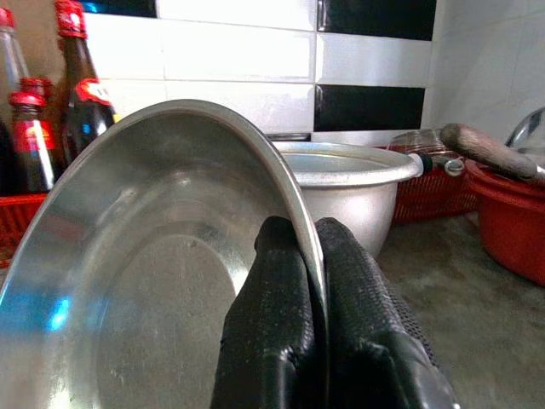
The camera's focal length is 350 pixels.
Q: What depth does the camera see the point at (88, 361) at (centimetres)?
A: About 16.4 centimetres
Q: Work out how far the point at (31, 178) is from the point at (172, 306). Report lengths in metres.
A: About 0.345 metres
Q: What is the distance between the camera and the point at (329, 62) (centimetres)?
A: About 71.4 centimetres
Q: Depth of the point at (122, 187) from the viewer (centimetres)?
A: About 17.5 centimetres
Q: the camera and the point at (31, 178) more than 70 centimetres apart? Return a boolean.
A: False
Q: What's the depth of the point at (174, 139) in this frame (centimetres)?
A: About 14.7 centimetres
